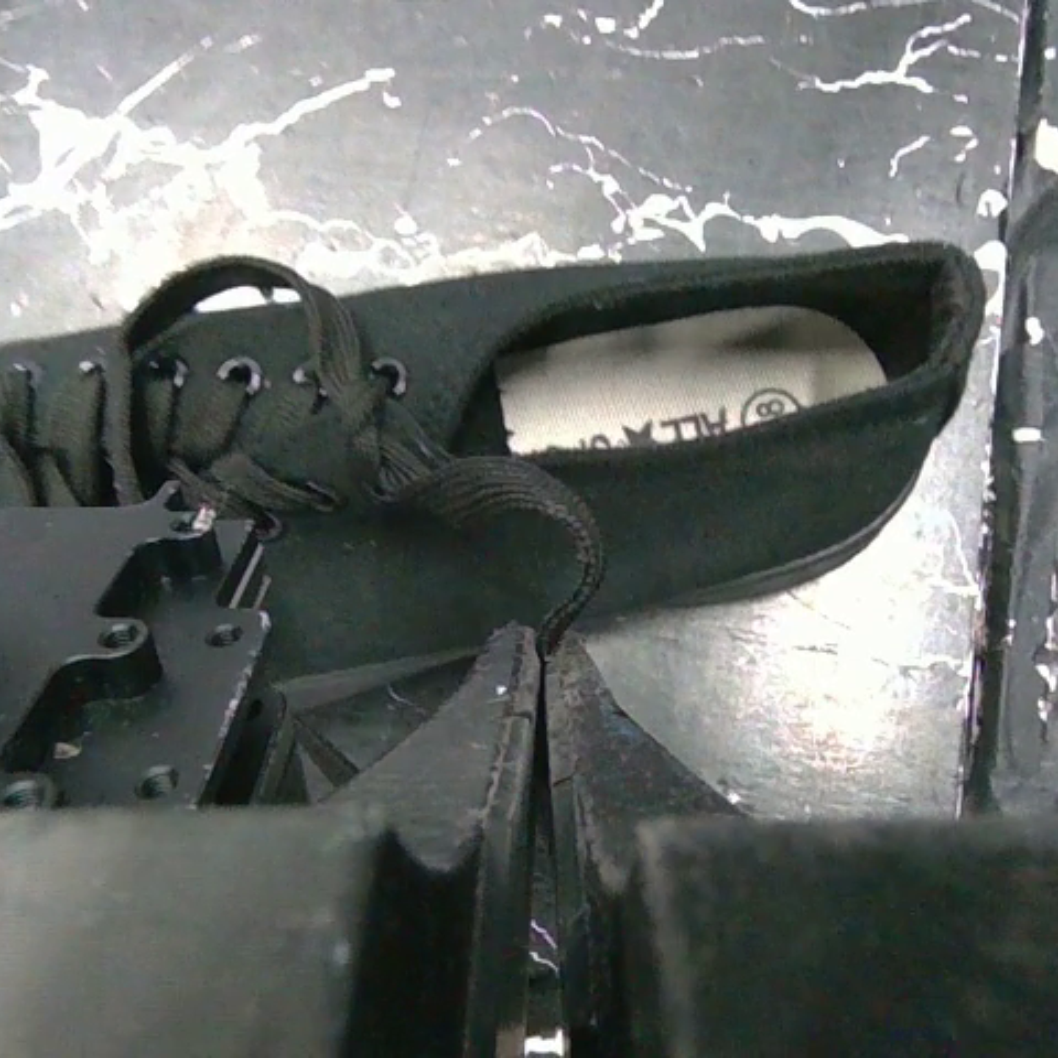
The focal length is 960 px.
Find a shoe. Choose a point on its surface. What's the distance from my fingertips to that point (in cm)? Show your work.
Where the fingertips would meet: at (540, 652), depth: about 14.9 cm
Shoe: at (309, 402), depth: about 17.1 cm
Ahead = object depth - fingertip depth = 17.1 - 14.9 = 2.2 cm
Right of the fingertips: about -4.2 cm
Down from the fingertips: about -4.2 cm
Total distance = sqrt(ahead^2 + right^2 + down^2) = sqrt(2.2^2 + (-4.2)^2 + (-4.2)^2) = 6.3 cm
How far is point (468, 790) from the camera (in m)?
0.09
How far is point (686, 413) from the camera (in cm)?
20.6
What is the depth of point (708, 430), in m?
0.20
